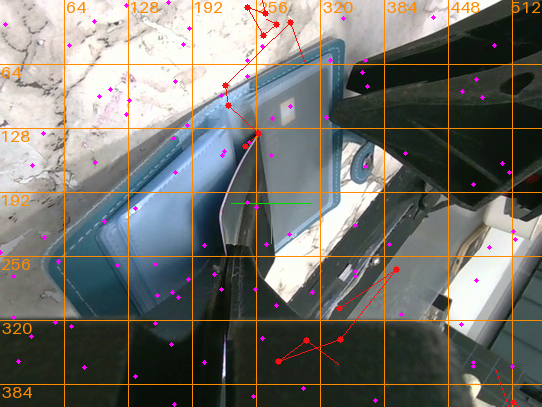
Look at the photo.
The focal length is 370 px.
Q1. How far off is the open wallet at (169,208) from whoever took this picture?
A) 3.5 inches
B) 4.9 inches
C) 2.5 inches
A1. B

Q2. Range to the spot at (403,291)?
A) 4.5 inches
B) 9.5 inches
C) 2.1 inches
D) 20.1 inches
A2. D

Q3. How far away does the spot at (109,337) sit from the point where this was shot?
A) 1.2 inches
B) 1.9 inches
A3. A

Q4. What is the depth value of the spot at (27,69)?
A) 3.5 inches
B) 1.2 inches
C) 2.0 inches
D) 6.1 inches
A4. A

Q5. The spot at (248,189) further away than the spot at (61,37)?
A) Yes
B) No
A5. A

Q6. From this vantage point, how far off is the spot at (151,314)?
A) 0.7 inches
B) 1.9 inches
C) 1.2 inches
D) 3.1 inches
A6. D

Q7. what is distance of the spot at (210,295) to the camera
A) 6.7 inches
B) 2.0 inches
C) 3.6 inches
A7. C

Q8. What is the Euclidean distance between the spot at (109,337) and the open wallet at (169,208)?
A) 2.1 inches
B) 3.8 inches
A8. B

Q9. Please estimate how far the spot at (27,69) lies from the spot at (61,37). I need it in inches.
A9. 0.5 inches

